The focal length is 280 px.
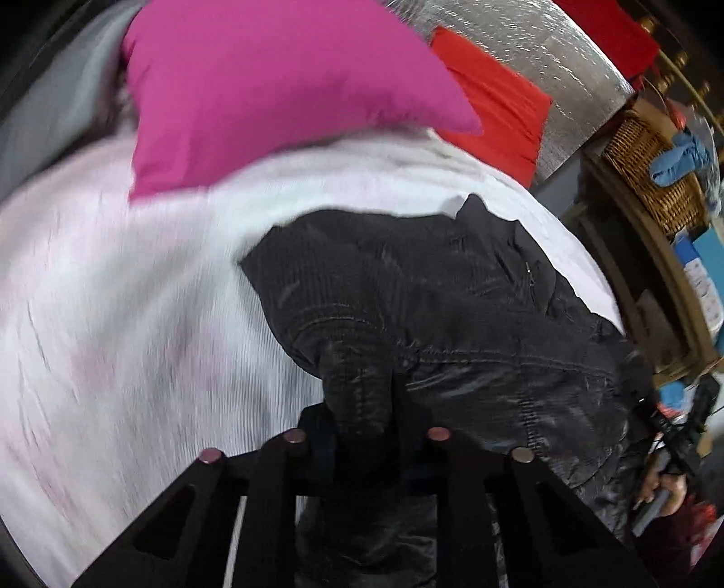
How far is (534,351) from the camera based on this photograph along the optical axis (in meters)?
0.20

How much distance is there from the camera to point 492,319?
0.18m

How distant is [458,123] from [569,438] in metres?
0.36

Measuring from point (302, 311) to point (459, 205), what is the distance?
27.1 cm

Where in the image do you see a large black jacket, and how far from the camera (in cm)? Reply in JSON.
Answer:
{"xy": [429, 290], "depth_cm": 17.0}

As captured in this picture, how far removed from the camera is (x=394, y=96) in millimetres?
208

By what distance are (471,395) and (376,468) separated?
9.3 cm

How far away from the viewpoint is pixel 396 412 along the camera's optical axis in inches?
3.93

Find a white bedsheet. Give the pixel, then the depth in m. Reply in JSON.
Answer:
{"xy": [136, 294], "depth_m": 0.123}

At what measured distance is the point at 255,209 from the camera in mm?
186

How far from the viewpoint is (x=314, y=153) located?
251 mm

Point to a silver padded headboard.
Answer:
(542, 59)

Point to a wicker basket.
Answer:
[651,168]

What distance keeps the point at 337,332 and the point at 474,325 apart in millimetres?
99

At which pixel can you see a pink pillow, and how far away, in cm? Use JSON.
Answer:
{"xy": [272, 91], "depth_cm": 15.4}

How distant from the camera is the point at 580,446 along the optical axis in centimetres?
16.7

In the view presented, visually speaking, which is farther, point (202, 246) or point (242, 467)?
point (202, 246)

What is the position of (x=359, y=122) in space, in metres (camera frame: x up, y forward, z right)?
(0.179, 0.221, -0.002)

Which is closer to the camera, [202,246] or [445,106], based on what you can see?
[202,246]

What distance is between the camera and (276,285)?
0.14m

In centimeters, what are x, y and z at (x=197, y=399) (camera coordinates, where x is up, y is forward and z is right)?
(-4.4, 11.5, -8.2)

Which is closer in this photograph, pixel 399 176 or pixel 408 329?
pixel 408 329

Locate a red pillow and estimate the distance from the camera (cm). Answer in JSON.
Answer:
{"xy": [497, 109], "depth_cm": 48.9}
